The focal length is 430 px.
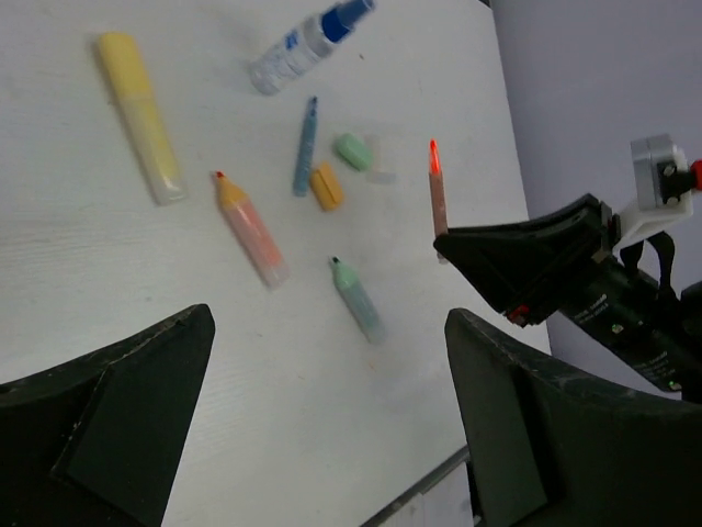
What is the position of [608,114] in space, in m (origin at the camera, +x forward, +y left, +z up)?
(0.706, -0.440, 0.253)

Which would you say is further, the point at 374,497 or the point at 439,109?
the point at 439,109

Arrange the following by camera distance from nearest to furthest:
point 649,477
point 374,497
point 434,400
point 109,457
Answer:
point 649,477
point 109,457
point 374,497
point 434,400

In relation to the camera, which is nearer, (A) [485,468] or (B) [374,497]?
(A) [485,468]

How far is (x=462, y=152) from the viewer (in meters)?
0.62

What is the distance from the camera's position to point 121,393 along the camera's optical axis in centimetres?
9.2

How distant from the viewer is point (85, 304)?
27.0 cm

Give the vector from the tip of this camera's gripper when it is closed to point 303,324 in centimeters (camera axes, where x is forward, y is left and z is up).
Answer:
(23.9, 3.0, -3.4)

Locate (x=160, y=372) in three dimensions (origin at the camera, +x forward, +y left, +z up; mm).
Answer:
(111, 47, -27)

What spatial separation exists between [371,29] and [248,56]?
0.20m

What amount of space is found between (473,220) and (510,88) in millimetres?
351

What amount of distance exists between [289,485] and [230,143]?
0.950ft

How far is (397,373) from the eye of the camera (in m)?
0.47

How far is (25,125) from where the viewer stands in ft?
0.85

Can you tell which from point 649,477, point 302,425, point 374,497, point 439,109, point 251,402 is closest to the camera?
point 649,477

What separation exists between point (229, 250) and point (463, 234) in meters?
0.19

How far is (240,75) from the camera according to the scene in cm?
37.1

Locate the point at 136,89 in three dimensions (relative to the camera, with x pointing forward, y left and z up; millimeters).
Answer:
(291, 141, 121)

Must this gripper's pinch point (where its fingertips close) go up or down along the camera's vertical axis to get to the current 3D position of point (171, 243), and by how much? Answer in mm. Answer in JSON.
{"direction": "up", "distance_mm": 34}

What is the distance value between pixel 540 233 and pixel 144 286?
286mm

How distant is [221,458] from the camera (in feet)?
1.05

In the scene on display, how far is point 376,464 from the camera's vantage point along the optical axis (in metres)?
0.43

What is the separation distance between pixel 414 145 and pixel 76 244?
0.40m

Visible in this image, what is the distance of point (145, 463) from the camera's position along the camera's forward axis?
10.3cm

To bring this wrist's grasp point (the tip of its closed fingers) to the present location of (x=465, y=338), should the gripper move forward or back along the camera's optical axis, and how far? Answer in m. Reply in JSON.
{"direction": "back", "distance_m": 0.023}

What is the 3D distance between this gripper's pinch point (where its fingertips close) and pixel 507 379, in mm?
70

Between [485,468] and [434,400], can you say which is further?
[434,400]
